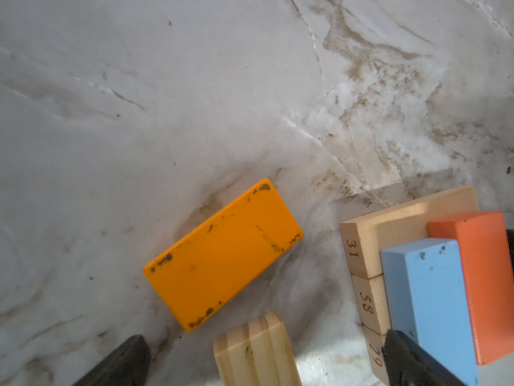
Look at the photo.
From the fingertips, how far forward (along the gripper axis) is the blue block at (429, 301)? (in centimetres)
1.2 cm

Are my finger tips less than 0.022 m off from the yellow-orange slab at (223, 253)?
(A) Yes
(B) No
(B) No

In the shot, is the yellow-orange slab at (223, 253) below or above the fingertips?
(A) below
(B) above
(B) above

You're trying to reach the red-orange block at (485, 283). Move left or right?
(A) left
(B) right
(B) right

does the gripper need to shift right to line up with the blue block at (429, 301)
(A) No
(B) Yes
(B) Yes

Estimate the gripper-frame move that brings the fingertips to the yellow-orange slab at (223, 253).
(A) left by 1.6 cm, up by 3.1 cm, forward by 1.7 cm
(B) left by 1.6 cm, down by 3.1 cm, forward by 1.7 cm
(A) left by 1.6 cm, up by 3.1 cm, forward by 1.7 cm

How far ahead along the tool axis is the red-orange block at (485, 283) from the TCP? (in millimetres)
21 mm

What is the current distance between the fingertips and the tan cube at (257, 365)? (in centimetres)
0.7 cm

